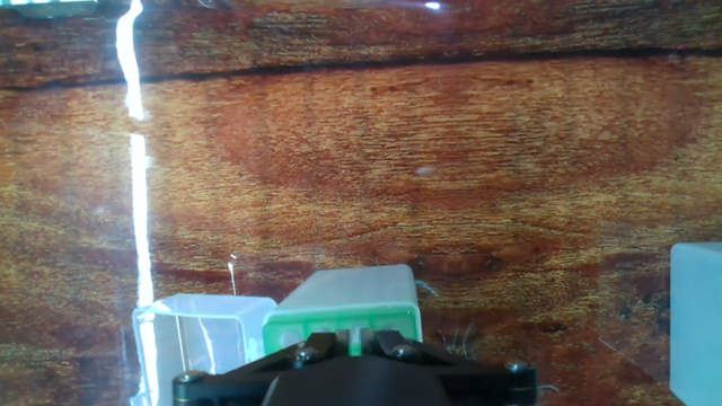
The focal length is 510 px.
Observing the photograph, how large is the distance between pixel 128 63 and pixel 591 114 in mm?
361

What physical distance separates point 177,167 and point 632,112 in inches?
13.91

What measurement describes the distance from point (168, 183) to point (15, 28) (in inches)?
6.81

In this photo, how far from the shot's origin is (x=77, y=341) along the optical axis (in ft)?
1.381

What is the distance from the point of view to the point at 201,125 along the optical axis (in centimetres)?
40.3

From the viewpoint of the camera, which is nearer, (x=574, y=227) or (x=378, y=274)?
(x=378, y=274)

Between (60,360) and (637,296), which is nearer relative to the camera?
(637,296)

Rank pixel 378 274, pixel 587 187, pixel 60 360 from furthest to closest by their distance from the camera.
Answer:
pixel 60 360 > pixel 587 187 > pixel 378 274

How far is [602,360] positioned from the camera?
0.400 meters

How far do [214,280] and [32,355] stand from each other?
169 mm

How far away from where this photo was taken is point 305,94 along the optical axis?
0.397 meters

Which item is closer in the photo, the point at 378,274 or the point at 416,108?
the point at 378,274

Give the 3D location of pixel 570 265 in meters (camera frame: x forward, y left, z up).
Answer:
(0.396, -0.160, -0.052)

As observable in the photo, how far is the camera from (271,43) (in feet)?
1.298

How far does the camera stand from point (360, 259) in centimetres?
40.4

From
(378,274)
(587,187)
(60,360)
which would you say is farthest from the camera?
(60,360)

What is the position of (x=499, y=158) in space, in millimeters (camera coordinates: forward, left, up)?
(393, -104, 31)

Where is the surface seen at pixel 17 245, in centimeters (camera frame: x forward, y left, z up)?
(41.8, 28.3, -3.8)

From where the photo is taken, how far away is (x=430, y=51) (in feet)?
1.279

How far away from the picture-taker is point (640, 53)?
38.3 cm

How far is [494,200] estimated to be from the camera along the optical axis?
1.298 ft

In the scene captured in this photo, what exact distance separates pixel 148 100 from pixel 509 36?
0.284 m

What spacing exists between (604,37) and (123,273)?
41.7cm
